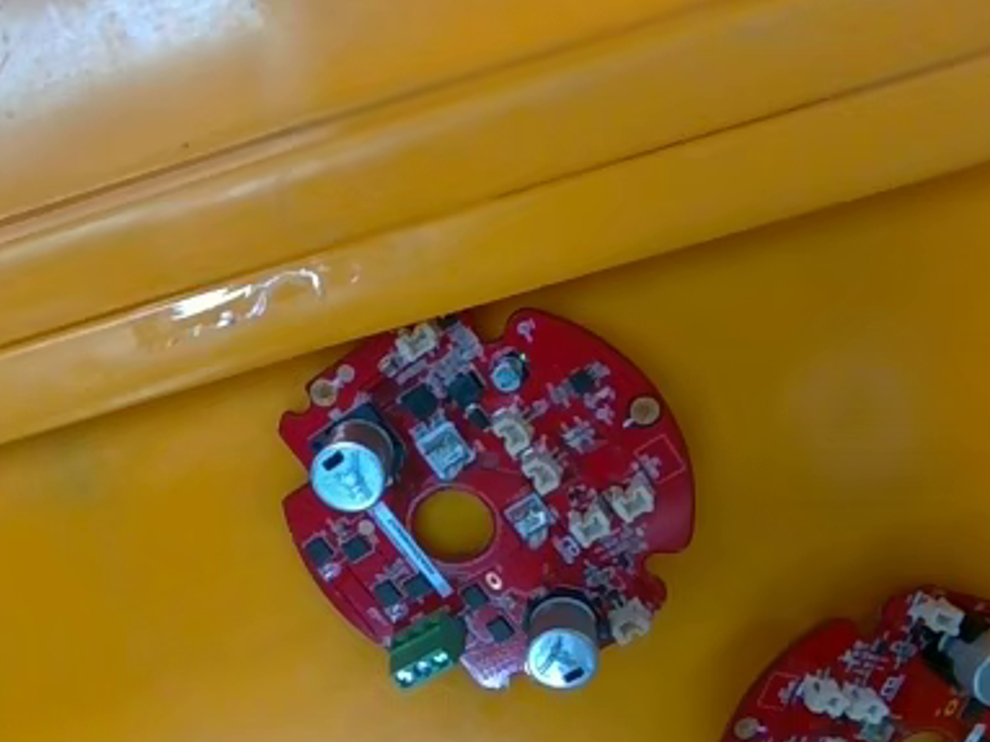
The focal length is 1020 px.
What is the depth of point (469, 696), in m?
0.257
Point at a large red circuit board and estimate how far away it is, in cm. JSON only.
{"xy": [887, 683], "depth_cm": 24.0}
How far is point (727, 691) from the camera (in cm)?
25.4
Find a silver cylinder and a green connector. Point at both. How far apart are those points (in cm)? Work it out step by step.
Silver cylinder: at (559, 639), depth ~ 22.2 cm
Green connector: at (427, 650), depth ~ 23.4 cm
Offset across the image ~ 2.9 cm
Depth offset = 23.4 - 22.2 = 1.2 cm
Total distance = sqrt(offset across the image**2 + depth offset**2) = sqrt(2.9**2 + 1.2**2) = 3.1 cm
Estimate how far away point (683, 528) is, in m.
0.224
